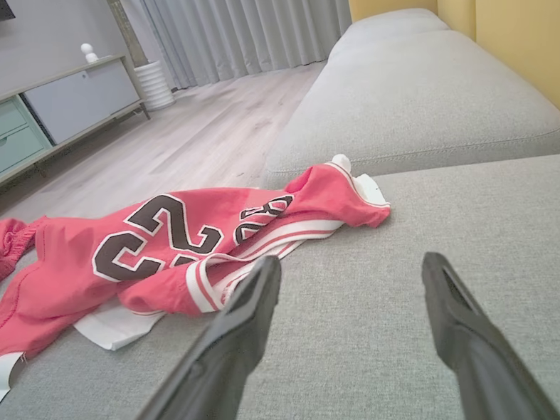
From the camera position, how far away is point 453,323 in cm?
7.4

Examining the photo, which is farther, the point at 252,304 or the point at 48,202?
the point at 48,202

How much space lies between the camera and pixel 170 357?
26.3 centimetres

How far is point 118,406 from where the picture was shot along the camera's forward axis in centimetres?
24.5

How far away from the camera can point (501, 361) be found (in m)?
0.061

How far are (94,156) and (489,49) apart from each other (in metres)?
2.396

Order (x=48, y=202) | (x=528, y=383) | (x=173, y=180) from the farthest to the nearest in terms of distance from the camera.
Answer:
(x=48, y=202)
(x=173, y=180)
(x=528, y=383)

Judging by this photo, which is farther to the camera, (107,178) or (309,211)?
(107,178)

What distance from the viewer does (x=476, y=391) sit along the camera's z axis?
0.062m

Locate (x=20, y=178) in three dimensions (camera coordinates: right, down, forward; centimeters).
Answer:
(-159.6, -18.9, 248.7)

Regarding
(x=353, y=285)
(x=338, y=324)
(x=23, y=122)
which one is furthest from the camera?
(x=23, y=122)

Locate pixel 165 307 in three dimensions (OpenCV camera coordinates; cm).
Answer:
(-8.3, 7.2, 27.1)

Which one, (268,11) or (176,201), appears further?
(268,11)

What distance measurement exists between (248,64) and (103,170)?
210.3 cm

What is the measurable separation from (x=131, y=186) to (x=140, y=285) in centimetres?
167.8

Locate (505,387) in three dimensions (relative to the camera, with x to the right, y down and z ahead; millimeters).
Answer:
(42, 33, 57)

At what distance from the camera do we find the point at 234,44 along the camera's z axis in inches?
145.90

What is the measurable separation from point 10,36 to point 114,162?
109.5cm

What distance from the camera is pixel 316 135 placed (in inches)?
26.24

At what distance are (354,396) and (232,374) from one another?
0.148m

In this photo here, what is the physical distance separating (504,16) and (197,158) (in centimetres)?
147.6

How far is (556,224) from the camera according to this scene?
0.830ft

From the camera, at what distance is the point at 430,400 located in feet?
0.573
